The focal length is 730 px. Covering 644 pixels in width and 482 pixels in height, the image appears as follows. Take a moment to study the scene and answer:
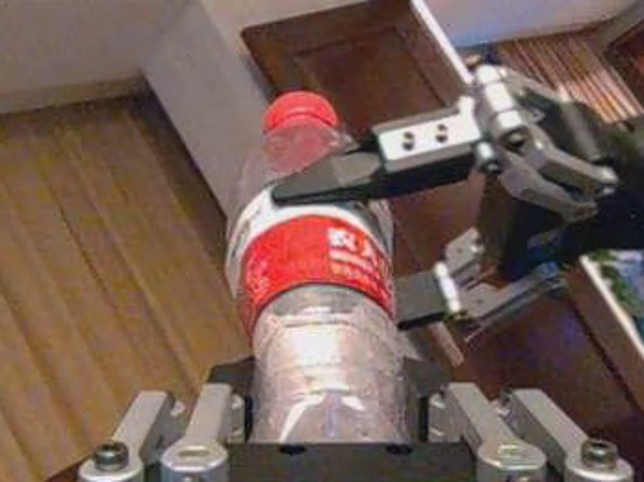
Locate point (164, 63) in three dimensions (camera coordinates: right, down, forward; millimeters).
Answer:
(-549, -616, 2486)

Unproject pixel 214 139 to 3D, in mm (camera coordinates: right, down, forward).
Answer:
(-365, -343, 2441)

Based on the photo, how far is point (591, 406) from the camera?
2218 millimetres

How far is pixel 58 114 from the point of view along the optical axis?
2.686m

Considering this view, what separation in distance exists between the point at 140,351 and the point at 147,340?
1.95 inches

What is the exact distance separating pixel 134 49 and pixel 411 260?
3.875ft

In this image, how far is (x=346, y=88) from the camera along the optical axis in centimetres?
229.7

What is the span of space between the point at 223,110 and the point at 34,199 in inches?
28.40

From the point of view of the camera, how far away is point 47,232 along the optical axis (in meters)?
2.414

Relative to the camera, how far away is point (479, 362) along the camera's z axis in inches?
86.45

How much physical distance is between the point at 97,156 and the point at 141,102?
356mm

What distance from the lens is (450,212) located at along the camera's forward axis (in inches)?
90.97

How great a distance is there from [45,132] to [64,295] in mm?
658

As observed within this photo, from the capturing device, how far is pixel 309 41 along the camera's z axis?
7.392 ft

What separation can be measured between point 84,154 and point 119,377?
86.2 cm

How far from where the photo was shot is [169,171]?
2.861 m

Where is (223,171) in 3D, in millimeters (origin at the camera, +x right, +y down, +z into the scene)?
(-343, -243, 2512)

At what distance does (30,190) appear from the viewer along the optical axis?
2453 millimetres
